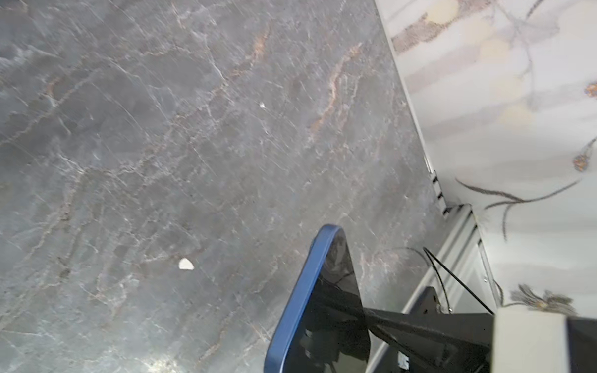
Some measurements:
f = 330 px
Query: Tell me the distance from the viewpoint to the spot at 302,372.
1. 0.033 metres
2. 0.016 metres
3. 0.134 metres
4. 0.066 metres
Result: 3. 0.134 metres
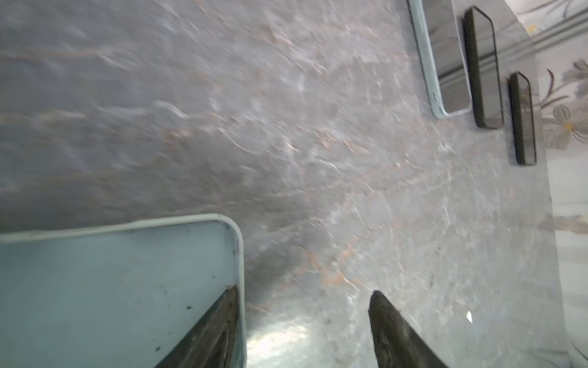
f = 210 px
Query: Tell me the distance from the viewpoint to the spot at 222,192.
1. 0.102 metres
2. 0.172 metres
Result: 1. 0.102 metres
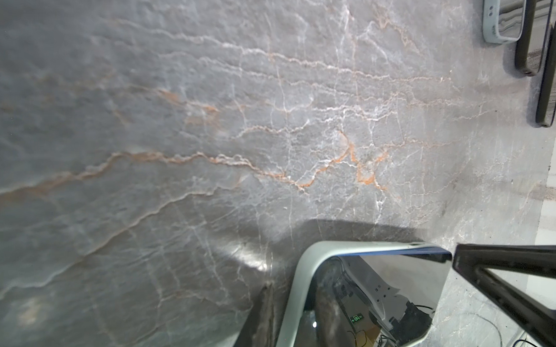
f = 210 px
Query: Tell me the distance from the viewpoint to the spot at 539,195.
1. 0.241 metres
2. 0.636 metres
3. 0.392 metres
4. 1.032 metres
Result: 3. 0.392 metres
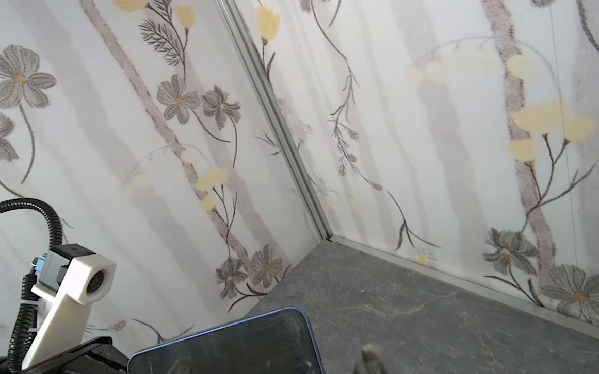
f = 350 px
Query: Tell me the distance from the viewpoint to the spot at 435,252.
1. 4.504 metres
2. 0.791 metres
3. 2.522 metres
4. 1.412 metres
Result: 2. 0.791 metres
